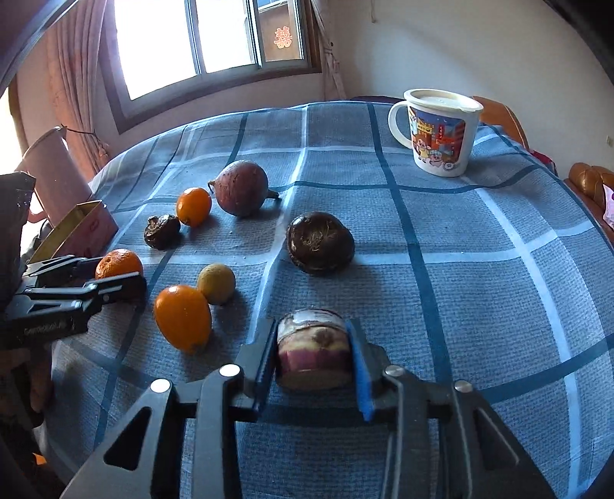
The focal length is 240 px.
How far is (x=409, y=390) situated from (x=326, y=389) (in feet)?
0.17

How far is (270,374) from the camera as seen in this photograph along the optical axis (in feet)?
0.29

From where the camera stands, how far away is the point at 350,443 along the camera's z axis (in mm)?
84

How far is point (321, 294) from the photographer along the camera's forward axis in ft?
0.47

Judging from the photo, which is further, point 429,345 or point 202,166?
point 202,166

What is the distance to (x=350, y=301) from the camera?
13.9 centimetres

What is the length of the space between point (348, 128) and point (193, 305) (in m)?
0.31

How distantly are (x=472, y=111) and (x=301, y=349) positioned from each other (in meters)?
0.27

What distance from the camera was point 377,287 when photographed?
144 mm

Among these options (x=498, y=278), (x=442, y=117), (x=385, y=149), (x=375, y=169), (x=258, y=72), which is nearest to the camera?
(x=498, y=278)

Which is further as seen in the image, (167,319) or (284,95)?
(284,95)

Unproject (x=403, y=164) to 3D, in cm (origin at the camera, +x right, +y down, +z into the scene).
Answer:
(12.0, -12.8, 26.3)

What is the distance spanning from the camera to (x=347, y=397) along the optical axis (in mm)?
101

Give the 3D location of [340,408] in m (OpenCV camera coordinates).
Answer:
(0.015, 0.069, 0.097)

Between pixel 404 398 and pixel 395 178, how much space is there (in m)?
0.23

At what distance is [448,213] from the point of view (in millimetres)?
188

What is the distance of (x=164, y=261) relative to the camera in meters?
0.18

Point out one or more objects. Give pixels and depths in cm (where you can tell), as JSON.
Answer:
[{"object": "pink jug", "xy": [50, 169]}, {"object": "lidded cartoon mug", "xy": [439, 130], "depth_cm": 19.4}]
